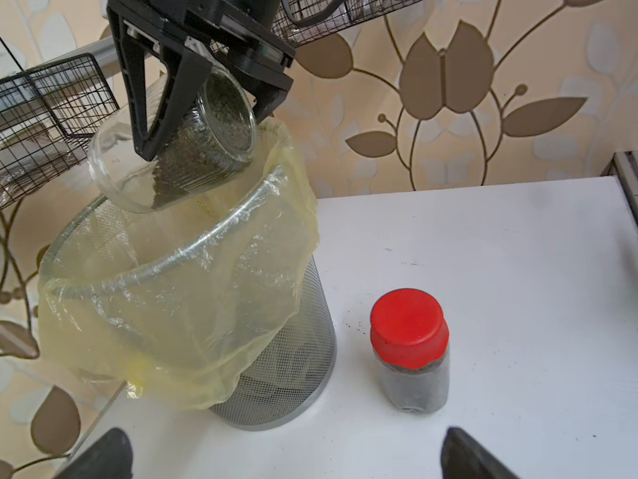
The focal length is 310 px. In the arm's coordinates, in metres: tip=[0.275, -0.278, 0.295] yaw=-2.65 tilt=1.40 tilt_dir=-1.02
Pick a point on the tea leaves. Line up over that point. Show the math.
Tea leaves: at (222, 113)
Going straight down, the gripper lands: below the image
Gap right in the image ≈ -0.026 m
Gap up in the image ≈ 0.193 m
Image right, in the arm's axes = (cos(yaw), sin(yaw)) = (cos(-2.65), sin(-2.65)) = (-0.882, -0.472)
Image up, in the arm's axes = (-sin(yaw), cos(yaw)) = (0.472, -0.882)
Move = gap right × image right + gap up × image up = -0.026 × (-0.882, -0.472) + 0.193 × (0.472, -0.882) = (0.114, -0.158) m
New position = tip + move = (0.275, -0.278) + (0.114, -0.158) = (0.389, -0.436) m
Length of the move = √(0.114² + (-0.158)²) = 0.195 m
Lined up before the move (within 0.02 m)? 0.195 ≥ 0.02, so no
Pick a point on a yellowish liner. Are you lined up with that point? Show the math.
Yellowish liner: at (178, 327)
Going straight down, the gripper lands: below the image
Gap right in the image ≈ -0.098 m
Gap up in the image ≈ 0.112 m
Image right, in the arm's axes = (cos(yaw), sin(yaw)) = (cos(-2.65), sin(-2.65)) = (-0.882, -0.472)
Image up, in the arm's axes = (-sin(yaw), cos(yaw)) = (0.472, -0.882)
Move = gap right × image right + gap up × image up = -0.098 × (-0.882, -0.472) + 0.112 × (0.472, -0.882) = (0.139, -0.053) m
New position = tip + move = (0.275, -0.278) + (0.139, -0.053) = (0.414, -0.331) m
Length of the move = √(0.139² + (-0.053)²) = 0.149 m
Lined up (within 0.02 m)? 0.149 ≥ 0.02, so no
